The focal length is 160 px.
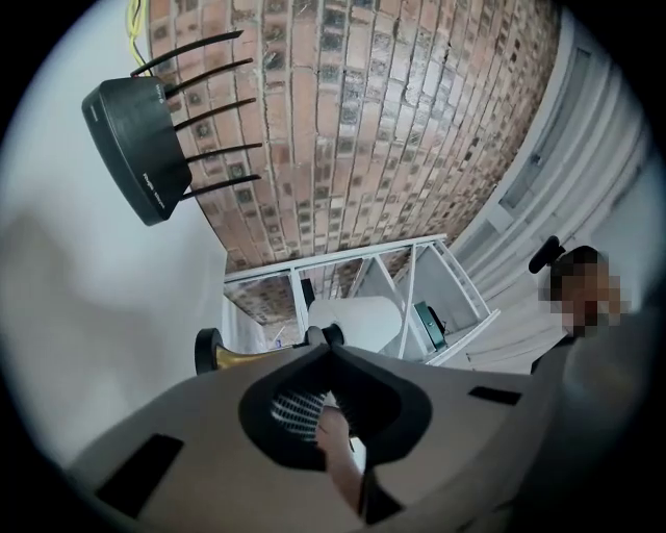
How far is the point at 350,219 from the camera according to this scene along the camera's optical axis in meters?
0.750

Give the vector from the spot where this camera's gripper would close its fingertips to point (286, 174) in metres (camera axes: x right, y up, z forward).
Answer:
(-0.158, 0.356, 0.376)

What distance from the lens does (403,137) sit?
471 mm

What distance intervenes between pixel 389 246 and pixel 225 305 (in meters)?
1.090

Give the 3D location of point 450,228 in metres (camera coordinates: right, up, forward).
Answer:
(1.012, 0.294, 1.138)

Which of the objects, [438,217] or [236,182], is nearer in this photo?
[236,182]

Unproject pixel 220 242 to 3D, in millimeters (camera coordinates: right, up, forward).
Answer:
(-481, 91, 602)

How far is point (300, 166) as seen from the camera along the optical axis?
47.8cm

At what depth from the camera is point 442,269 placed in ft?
3.275

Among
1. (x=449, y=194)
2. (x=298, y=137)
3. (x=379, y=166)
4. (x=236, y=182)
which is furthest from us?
(x=449, y=194)

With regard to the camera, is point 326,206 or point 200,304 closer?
point 200,304

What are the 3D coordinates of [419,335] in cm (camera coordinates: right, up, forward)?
(44.2, -36.2, 68.2)

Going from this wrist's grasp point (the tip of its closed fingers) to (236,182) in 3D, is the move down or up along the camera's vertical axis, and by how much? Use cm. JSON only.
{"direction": "up", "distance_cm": 26.8}

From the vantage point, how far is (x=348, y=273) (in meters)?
1.210

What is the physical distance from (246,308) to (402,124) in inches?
59.39

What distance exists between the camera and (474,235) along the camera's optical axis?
160.9cm

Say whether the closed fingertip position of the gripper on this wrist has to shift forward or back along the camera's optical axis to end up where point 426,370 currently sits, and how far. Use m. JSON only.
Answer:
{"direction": "back", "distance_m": 0.050}

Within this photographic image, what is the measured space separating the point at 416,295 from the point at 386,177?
113.0 cm

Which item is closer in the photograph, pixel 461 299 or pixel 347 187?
pixel 347 187

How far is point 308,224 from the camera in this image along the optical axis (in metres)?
0.699

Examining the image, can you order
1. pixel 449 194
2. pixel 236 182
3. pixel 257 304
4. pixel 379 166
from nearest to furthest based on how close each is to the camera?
pixel 236 182
pixel 379 166
pixel 449 194
pixel 257 304

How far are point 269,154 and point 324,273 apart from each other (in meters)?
0.814

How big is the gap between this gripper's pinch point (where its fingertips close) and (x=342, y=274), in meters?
1.090

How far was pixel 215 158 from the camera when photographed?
0.360m

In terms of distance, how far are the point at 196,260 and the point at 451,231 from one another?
169.8 centimetres

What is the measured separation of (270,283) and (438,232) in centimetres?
135.0

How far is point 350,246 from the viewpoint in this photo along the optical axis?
36.64 inches
